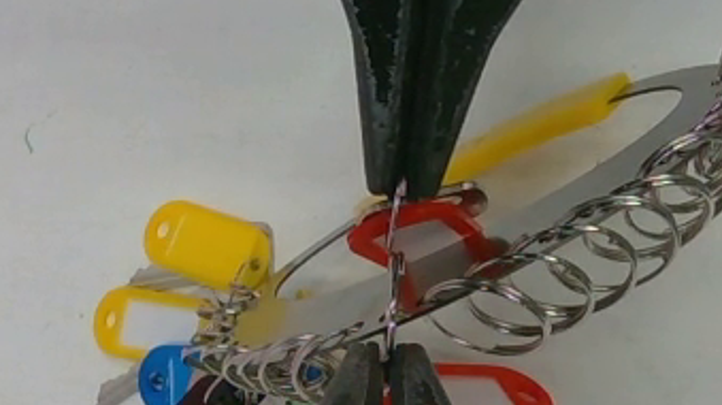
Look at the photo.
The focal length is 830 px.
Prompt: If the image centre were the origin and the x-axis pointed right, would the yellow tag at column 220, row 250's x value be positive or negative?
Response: negative

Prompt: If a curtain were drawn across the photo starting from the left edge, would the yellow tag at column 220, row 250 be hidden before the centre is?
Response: yes

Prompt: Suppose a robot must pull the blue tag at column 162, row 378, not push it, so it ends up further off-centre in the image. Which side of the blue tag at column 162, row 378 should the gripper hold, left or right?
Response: left

